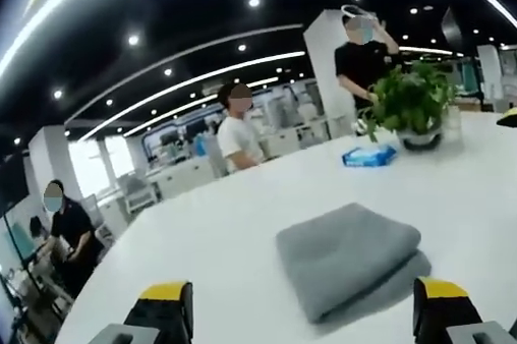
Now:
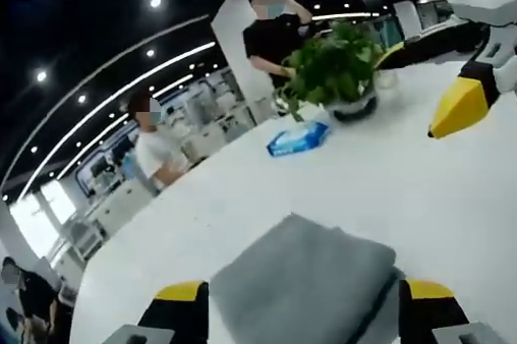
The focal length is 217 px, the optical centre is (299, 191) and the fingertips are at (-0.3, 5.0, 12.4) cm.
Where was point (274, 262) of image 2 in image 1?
[332, 229]
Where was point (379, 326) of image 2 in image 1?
[401, 280]
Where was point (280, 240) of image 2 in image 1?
[340, 217]
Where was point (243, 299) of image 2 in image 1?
[301, 247]
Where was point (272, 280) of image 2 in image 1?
[328, 237]
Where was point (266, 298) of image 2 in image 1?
[320, 247]
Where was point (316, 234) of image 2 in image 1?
[367, 216]
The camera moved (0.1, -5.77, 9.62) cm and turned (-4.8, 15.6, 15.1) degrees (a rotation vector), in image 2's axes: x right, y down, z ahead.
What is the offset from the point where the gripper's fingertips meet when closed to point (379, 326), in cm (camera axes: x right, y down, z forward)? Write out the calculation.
In image 1: (401, 280)
Lens distortion: too large to triangulate
Depth ≈ 15.8 cm
Right of the camera ≈ 7.2 cm
Down from the camera ≈ 12.2 cm
Offset = (right, down, depth) − fingertips = (7.2, 12.2, 15.8) − (-0.3, 5.0, 12.4) = (7.5, 7.2, 3.4) cm
Between the fingers? no
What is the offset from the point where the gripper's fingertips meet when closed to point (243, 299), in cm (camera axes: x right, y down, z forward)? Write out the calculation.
In image 1: (301, 247)
Lens distortion: too large to triangulate
Depth ≈ 21.5 cm
Right of the camera ≈ -6.2 cm
Down from the camera ≈ 12.2 cm
Offset = (right, down, depth) − fingertips = (-6.2, 12.2, 21.5) − (-0.3, 5.0, 12.4) = (-5.9, 7.2, 9.1) cm
Between the fingers? no
